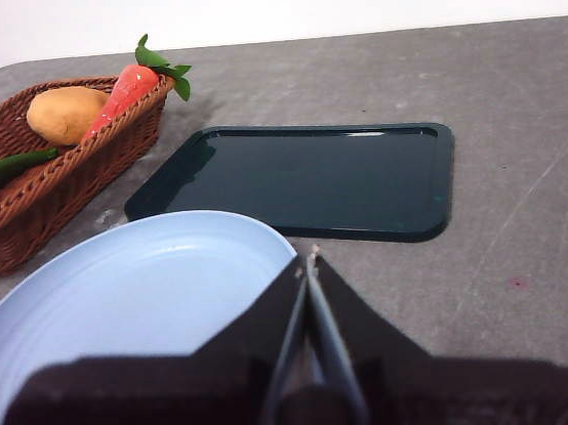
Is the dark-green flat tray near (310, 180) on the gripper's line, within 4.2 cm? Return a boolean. False
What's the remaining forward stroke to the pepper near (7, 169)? 311 mm
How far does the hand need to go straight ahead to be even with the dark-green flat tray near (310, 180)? 250 mm
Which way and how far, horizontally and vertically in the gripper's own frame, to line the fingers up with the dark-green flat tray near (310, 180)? 3 mm to the right / 72 mm down
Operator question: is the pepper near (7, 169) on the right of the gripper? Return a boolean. False
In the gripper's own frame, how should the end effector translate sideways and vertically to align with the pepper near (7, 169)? 292 mm to the left / 84 mm down
